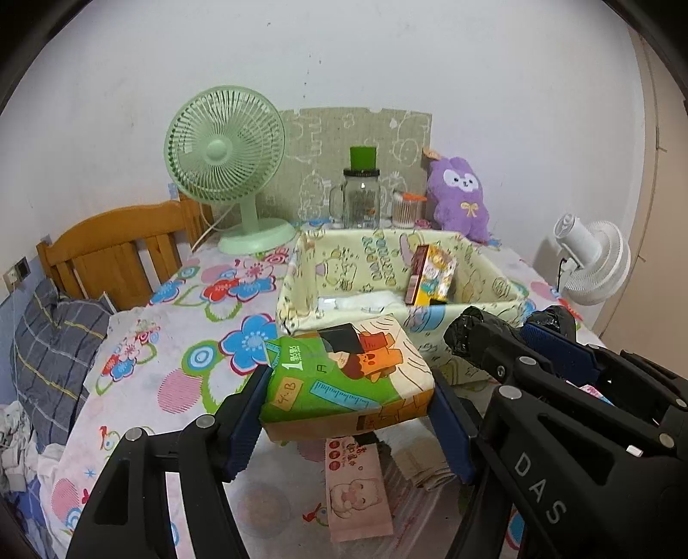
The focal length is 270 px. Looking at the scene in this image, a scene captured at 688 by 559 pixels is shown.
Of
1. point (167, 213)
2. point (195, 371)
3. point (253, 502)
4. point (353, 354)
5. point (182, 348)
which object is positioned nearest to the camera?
point (353, 354)

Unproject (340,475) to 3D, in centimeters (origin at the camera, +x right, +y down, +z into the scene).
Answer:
(-0.4, 11.9, 15.3)

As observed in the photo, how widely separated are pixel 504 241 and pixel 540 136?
0.36 metres

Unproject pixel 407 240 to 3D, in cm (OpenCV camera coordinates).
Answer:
(7.0, -6.9, 29.5)

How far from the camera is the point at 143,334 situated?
0.28 metres

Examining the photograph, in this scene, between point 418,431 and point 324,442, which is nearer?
point 418,431

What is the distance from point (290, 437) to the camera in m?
0.09

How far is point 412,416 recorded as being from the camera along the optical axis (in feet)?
0.33

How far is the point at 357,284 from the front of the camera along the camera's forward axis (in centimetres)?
31.8

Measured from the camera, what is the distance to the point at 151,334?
11.01 inches

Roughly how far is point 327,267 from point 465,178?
16.71 inches

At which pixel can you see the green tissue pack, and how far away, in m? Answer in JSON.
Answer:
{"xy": [344, 374], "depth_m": 0.105}

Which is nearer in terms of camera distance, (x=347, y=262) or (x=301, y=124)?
(x=347, y=262)

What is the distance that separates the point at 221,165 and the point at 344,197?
0.24 meters

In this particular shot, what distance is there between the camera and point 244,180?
14.84 inches

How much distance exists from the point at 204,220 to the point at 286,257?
0.980ft

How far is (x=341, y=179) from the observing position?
1.920ft

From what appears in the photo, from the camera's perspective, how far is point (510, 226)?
0.67 metres

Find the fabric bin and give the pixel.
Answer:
[296, 279]
